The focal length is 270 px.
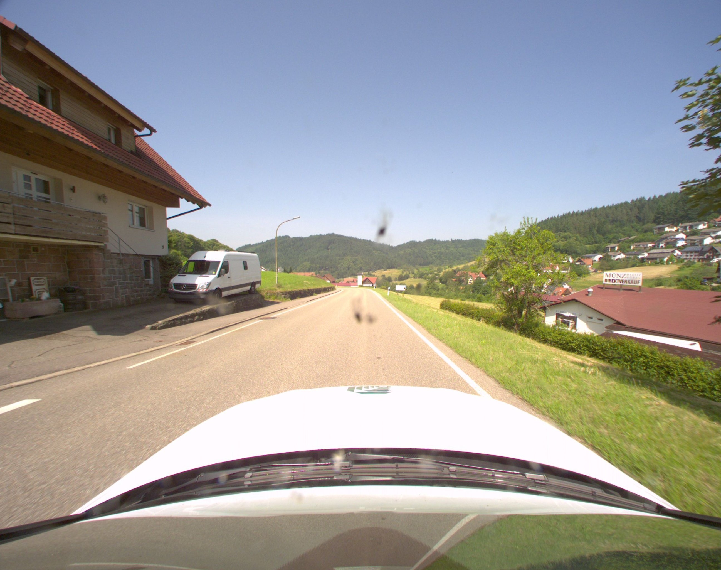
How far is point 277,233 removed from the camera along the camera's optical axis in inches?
948

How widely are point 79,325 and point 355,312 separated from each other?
9.96m

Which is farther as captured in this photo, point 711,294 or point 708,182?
point 711,294

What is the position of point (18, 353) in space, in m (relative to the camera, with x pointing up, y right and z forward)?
(-1.43, -7.18, 5.59)

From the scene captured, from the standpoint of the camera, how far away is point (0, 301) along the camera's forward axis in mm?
7785

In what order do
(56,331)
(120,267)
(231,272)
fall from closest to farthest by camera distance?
(56,331)
(120,267)
(231,272)

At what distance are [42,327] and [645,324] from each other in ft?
127

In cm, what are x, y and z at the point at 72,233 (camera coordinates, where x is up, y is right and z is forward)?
(159, -951, 875)

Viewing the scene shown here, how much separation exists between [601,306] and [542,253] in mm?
17669

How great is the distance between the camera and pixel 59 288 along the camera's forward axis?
9.63m

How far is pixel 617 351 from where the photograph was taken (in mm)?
16273

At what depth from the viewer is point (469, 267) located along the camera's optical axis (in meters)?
20.0

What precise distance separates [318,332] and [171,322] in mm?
5264

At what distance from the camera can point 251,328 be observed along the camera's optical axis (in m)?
9.80

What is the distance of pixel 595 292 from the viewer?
3521cm

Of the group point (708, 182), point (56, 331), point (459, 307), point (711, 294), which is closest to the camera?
point (708, 182)

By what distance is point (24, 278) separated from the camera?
854cm

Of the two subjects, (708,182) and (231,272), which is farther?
(231,272)

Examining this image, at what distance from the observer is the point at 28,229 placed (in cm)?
751

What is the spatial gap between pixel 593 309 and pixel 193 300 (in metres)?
36.7

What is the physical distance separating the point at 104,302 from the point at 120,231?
3609 mm

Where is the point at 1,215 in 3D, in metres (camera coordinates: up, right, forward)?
(1.71, -9.33, 6.92)

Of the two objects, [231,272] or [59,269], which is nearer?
[59,269]
